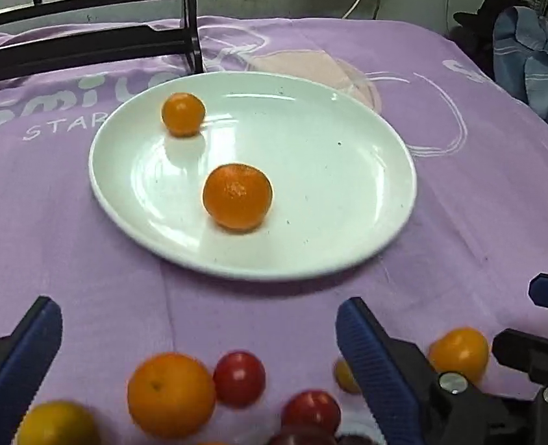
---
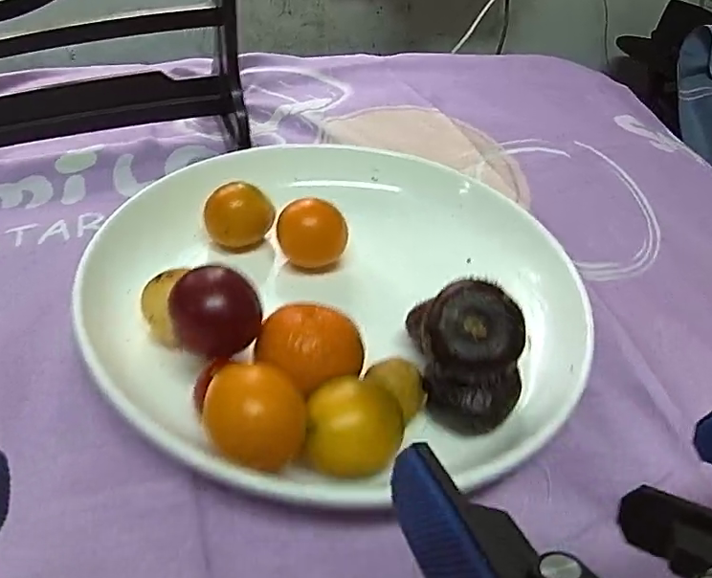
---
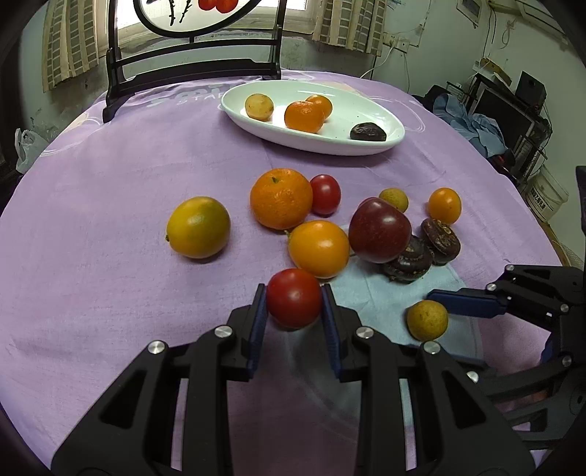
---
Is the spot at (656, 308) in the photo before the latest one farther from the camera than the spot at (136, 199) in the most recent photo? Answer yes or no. Yes.
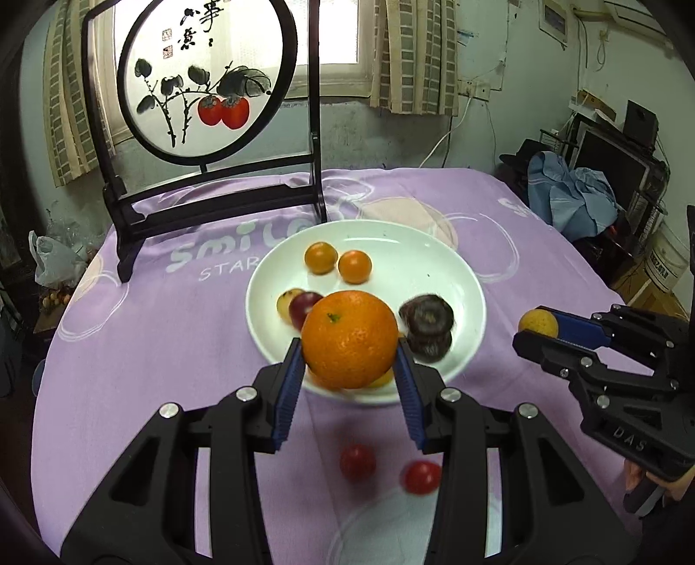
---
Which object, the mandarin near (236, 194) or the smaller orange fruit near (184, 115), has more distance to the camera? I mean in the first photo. The smaller orange fruit.
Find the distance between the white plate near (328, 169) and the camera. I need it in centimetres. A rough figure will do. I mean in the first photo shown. Approximately 33 centimetres.
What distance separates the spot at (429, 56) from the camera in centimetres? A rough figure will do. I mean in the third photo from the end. Approximately 56 centimetres.
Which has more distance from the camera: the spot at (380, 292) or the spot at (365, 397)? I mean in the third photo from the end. The spot at (380, 292).
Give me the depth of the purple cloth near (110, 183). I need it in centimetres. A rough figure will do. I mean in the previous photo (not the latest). Approximately 17 centimetres.
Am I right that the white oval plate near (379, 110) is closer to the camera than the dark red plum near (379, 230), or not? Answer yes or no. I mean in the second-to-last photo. No.
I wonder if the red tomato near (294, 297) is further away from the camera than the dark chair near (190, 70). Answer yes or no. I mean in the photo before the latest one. No.
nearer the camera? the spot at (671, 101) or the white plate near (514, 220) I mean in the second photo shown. The white plate near (514, 220).
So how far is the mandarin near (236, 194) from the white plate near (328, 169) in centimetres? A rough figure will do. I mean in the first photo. Approximately 11 centimetres.
